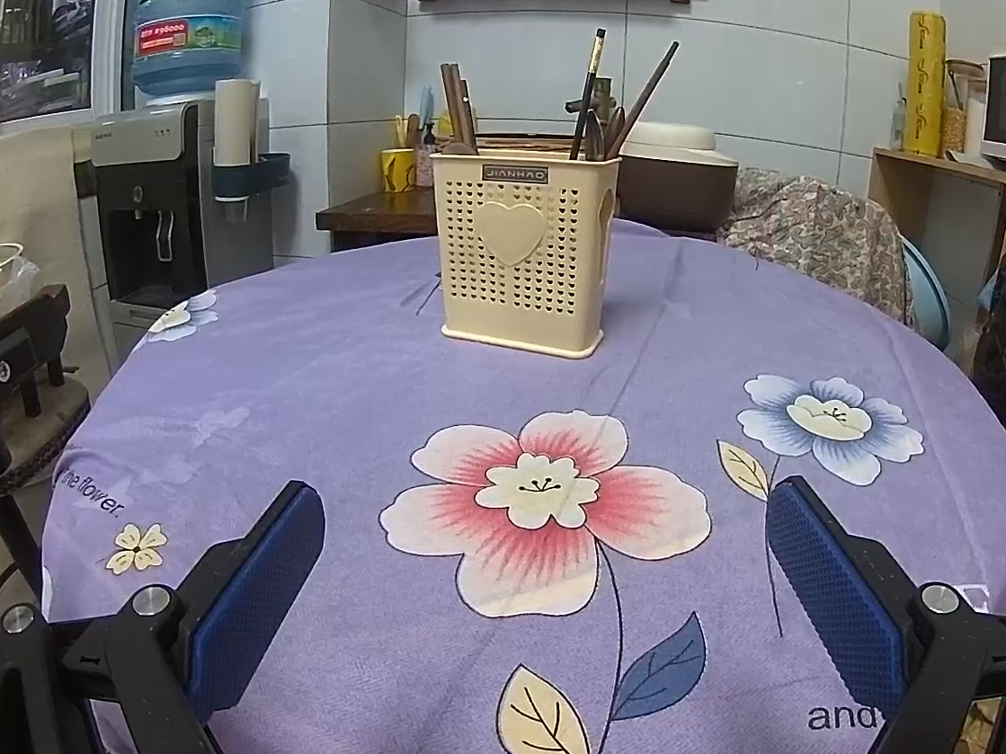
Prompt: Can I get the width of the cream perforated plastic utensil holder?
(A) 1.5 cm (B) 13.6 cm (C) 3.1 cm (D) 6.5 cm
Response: B

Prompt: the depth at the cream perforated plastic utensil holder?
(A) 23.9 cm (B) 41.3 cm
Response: B

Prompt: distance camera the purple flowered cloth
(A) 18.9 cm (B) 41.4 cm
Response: A

